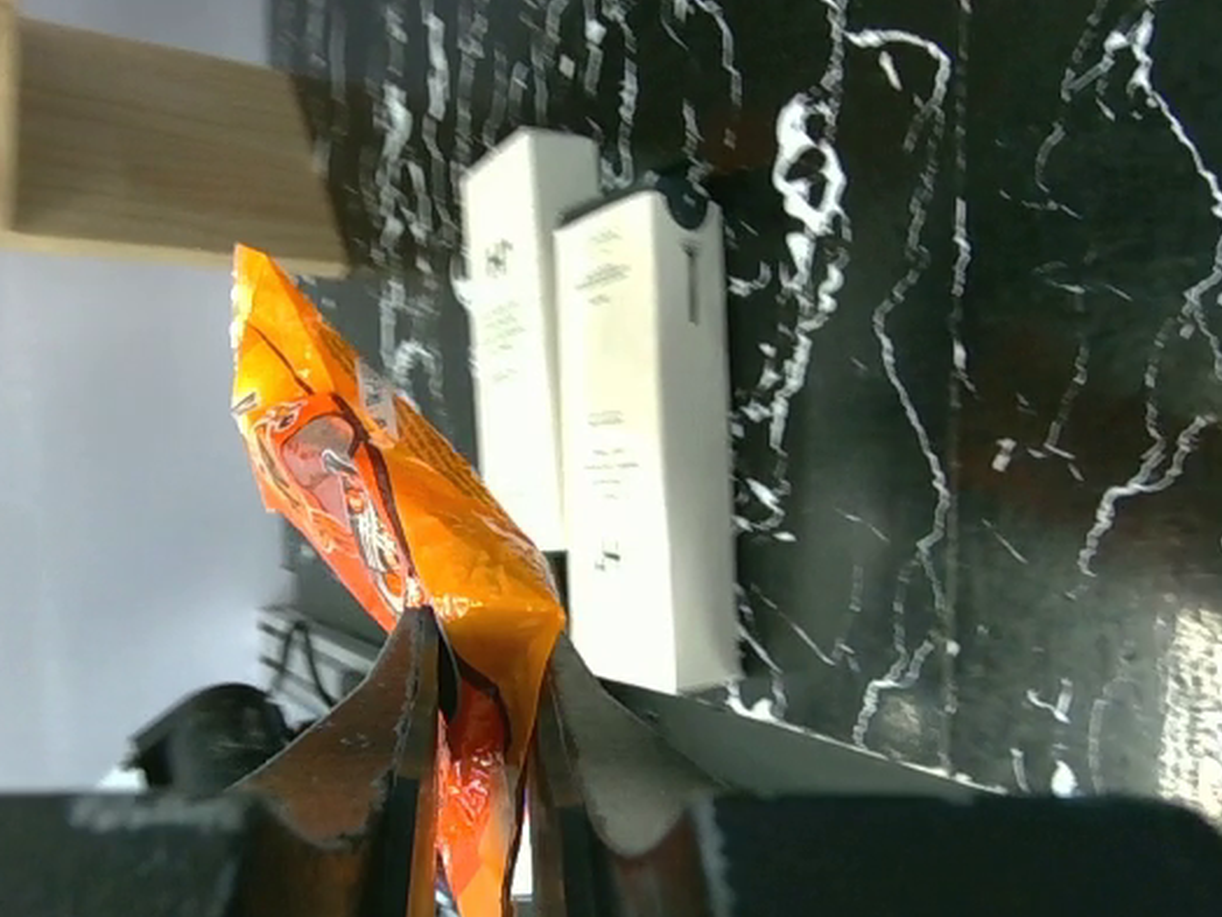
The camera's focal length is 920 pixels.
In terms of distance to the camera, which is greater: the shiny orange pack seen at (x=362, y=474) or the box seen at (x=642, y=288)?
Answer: the box
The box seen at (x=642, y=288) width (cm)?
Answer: ~6.0 cm
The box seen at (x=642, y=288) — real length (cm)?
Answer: ~16.6 cm
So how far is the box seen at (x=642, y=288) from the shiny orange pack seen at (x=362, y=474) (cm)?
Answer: ~17.1 cm
